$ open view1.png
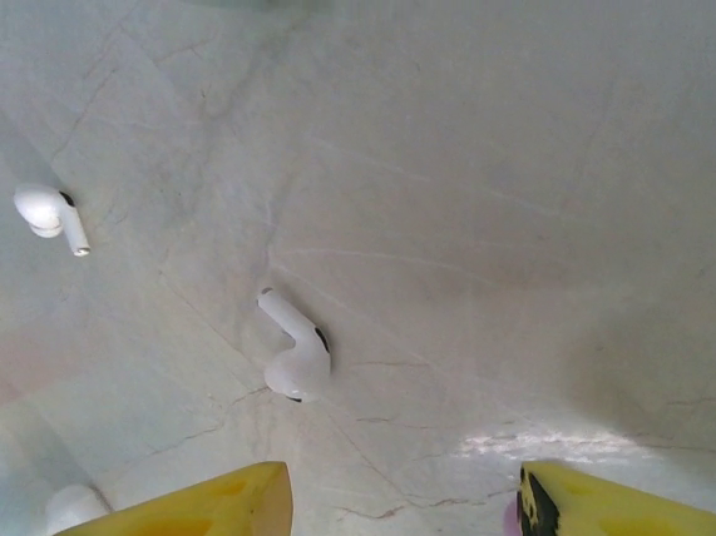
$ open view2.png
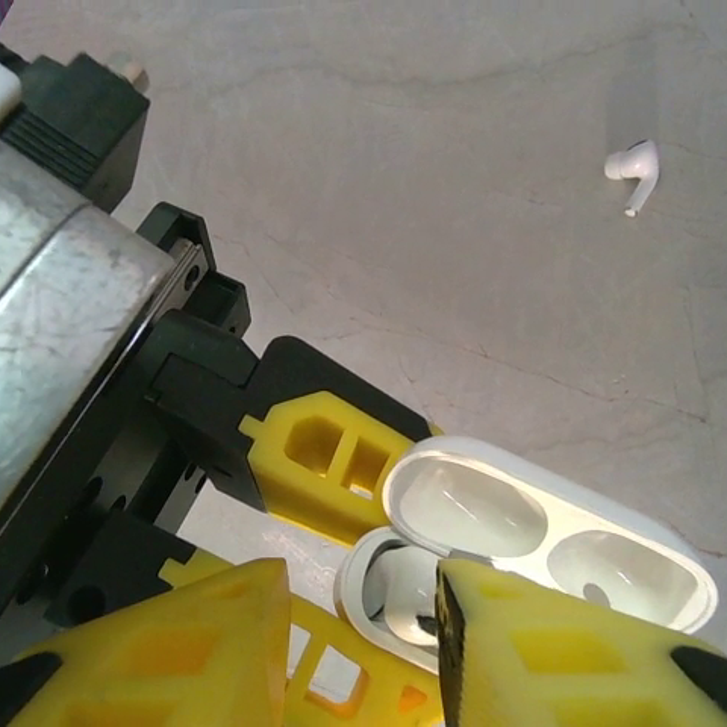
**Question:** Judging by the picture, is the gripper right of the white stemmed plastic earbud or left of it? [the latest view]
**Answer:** Left.

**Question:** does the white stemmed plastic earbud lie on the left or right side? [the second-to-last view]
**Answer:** Left.

